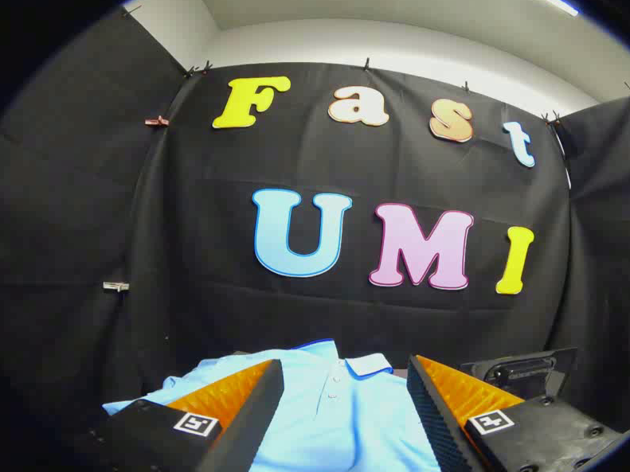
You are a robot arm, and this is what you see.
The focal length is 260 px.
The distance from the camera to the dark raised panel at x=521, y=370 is 33 centimeters.
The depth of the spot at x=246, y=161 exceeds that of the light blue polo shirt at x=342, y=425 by 70 centimeters.
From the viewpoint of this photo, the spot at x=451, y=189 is 87 centimeters away.
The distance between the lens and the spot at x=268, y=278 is 85 centimeters.
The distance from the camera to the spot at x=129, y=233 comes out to 81 centimeters.
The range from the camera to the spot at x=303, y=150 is 90 centimeters.
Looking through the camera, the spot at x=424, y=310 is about 83 centimeters away.
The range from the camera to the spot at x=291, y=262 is 85 centimeters.
